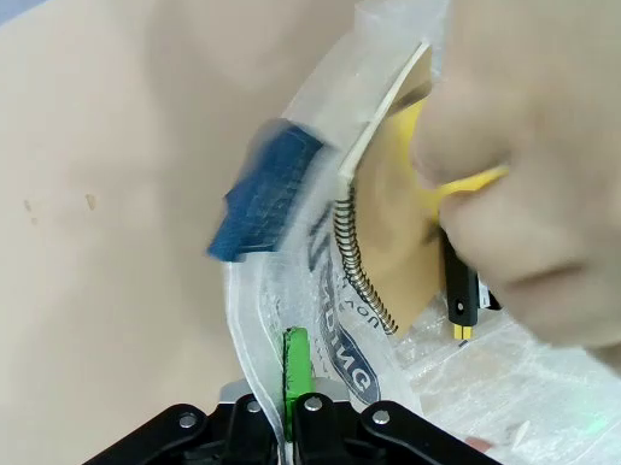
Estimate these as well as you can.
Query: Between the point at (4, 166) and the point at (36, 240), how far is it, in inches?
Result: I'd say 2.9 inches.
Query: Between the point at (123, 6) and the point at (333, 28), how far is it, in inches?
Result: I'd say 7.3 inches.
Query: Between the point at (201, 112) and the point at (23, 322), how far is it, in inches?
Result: I'd say 9.5 inches.
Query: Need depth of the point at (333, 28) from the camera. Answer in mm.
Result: 362 millimetres.
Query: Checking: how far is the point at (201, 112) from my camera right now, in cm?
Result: The point at (201, 112) sits about 34.5 centimetres away.
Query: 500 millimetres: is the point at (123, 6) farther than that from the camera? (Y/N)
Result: N.
